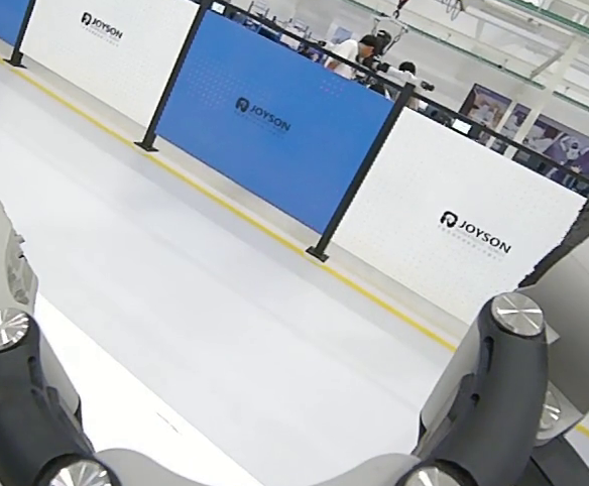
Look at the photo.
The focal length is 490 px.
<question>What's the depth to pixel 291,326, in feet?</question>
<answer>7</answer>
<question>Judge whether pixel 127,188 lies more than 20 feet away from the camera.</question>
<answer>nope</answer>
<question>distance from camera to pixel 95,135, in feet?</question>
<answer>10</answer>
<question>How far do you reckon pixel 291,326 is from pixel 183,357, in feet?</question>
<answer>2</answer>
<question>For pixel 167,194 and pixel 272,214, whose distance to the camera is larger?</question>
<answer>pixel 272,214</answer>
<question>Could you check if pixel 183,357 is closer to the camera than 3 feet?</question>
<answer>nope</answer>
